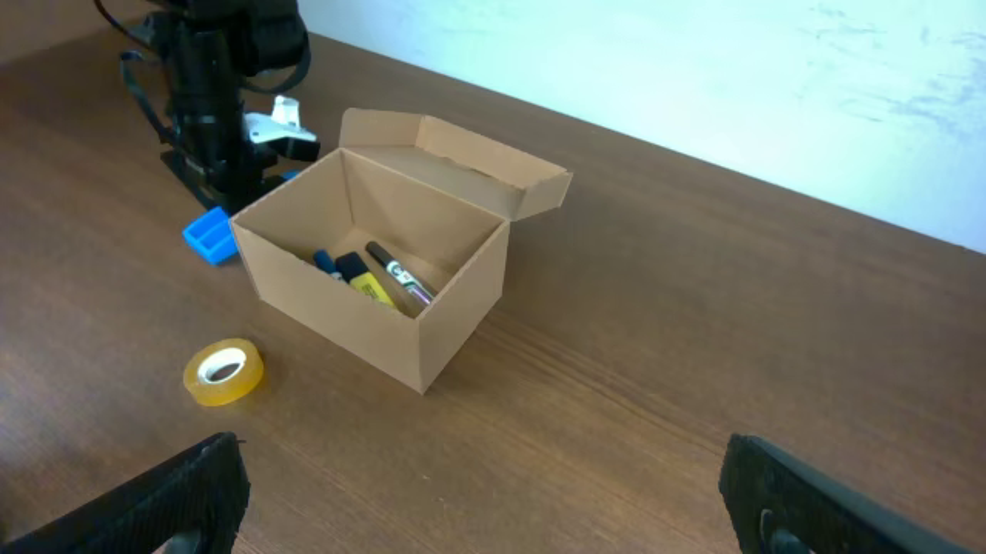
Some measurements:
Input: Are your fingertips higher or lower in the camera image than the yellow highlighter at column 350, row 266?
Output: Lower
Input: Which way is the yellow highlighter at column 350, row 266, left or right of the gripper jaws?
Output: Left
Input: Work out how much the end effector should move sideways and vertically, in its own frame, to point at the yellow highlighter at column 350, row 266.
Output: Left: 5.5 in, down: 5.0 in
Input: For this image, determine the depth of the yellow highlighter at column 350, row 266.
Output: 19.5 in
